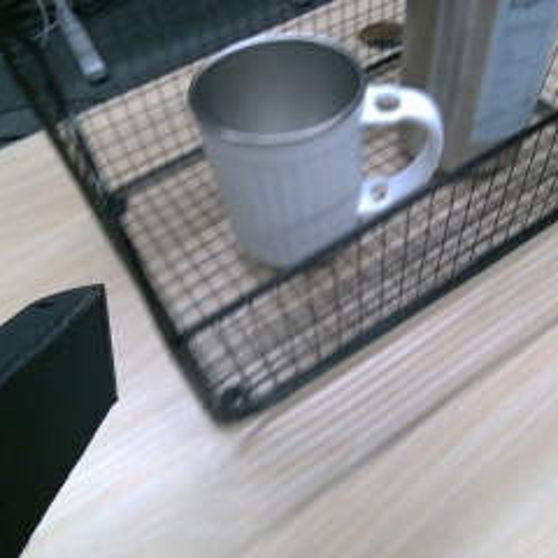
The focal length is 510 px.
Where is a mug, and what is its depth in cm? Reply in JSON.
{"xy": [282, 145], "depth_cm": 22.0}
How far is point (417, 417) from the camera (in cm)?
25.7
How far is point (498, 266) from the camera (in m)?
0.31
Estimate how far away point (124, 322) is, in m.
0.31
